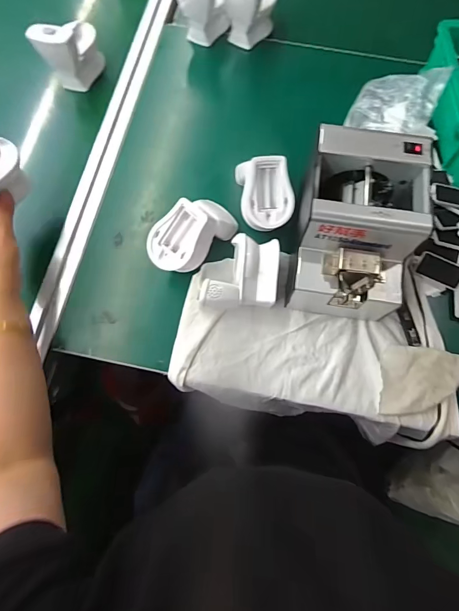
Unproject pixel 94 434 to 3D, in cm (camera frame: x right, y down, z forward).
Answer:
(-36.7, 34.9, 96.3)

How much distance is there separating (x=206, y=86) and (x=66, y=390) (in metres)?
0.770

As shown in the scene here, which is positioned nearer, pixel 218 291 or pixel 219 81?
pixel 218 291

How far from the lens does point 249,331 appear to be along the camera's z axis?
477 millimetres

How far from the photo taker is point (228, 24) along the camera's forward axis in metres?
0.598

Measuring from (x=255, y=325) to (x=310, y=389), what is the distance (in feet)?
0.357

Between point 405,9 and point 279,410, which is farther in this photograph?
point 405,9

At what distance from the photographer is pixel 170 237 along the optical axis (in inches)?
17.95

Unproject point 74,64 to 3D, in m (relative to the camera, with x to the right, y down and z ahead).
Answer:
(-0.239, -0.373, 0.551)

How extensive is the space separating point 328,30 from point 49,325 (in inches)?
31.76

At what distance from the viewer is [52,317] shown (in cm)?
48.3

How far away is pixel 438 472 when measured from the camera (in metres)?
0.857

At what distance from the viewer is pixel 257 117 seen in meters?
0.622

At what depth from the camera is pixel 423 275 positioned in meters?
0.490

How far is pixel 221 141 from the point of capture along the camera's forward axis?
630 millimetres

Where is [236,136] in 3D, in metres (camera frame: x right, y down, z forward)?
(0.013, -0.301, 0.631)

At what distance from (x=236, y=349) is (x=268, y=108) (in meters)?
0.429

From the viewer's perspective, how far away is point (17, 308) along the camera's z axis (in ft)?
1.395

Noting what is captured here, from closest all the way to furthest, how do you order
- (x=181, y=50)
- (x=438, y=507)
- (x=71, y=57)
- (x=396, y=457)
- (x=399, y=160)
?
(x=399, y=160)
(x=71, y=57)
(x=181, y=50)
(x=438, y=507)
(x=396, y=457)

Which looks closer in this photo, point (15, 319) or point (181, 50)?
point (15, 319)

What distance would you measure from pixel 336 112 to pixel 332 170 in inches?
11.50

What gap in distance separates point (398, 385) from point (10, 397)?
1.491 ft

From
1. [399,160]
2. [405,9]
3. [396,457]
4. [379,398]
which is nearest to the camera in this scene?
[399,160]
